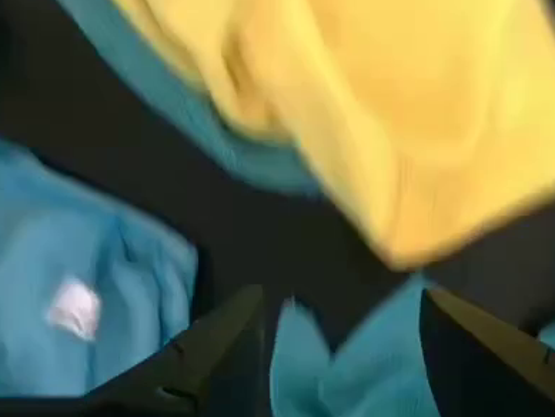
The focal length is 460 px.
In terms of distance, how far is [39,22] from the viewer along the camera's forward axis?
0.824 ft

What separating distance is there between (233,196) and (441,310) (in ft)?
0.53

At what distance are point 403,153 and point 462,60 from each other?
50 millimetres

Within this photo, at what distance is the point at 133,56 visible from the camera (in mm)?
228

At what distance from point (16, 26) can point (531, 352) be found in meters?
0.28

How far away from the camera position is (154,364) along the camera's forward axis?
0.07 m

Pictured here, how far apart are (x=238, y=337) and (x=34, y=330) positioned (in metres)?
0.17

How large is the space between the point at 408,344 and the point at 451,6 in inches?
6.14

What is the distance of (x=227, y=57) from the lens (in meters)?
0.18

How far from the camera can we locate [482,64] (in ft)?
0.64

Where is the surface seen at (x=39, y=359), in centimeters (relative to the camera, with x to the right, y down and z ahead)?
(-10.6, 6.8, 20.9)

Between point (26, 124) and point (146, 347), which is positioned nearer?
point (146, 347)

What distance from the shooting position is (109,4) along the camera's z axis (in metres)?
0.23

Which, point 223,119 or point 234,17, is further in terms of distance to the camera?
point 223,119

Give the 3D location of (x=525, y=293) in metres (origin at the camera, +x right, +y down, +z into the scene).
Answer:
(0.122, 0.042, 0.217)

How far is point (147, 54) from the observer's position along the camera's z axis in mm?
222

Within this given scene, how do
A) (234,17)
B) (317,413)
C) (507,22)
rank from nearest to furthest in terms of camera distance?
(234,17)
(507,22)
(317,413)

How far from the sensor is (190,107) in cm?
21.8

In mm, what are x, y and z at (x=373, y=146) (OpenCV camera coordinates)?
(36, -23, 172)

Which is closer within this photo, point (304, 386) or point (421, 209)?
point (421, 209)

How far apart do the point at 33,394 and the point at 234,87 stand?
164 millimetres

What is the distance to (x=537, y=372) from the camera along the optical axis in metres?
0.06

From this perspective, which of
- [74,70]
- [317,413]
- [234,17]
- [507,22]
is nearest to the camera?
[234,17]
